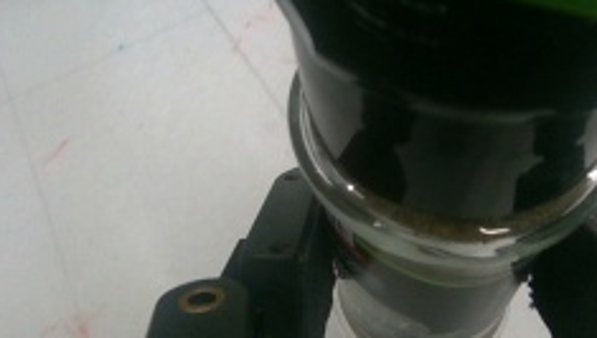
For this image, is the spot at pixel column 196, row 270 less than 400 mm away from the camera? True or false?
True.
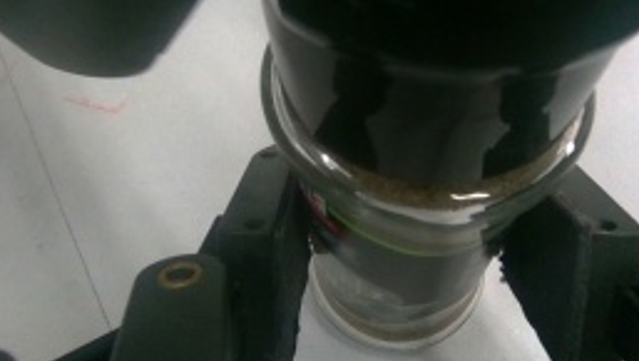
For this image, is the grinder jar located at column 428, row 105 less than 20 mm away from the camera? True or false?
False.
